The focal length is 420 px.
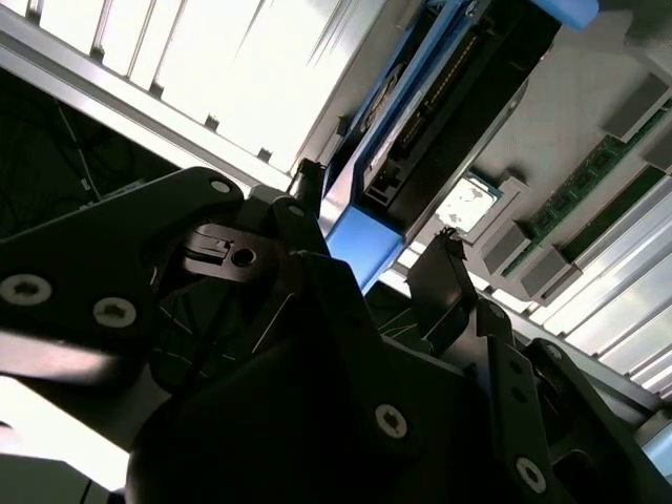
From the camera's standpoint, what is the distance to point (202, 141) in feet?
0.922

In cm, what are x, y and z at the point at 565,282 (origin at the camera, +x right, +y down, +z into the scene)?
(15.9, 2.3, 28.3)

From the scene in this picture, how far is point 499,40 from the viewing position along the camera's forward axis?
4.37 inches

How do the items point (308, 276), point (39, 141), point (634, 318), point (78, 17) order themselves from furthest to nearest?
point (39, 141), point (634, 318), point (78, 17), point (308, 276)

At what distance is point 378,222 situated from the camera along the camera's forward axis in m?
0.127

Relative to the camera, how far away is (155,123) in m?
0.278

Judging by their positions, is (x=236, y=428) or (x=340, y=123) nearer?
(x=236, y=428)

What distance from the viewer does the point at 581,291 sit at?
1.049 feet

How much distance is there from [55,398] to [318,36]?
239mm

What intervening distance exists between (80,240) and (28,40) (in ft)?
0.875

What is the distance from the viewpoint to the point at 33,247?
0.215ft

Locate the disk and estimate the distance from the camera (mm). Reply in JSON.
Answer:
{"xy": [441, 117], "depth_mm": 118}

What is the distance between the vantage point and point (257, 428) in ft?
0.205

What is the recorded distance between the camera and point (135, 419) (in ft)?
0.203

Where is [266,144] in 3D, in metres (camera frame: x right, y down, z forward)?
(-0.046, -0.071, 0.279)

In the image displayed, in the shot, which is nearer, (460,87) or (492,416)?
(492,416)

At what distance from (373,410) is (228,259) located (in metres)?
0.053

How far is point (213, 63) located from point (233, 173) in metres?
0.072
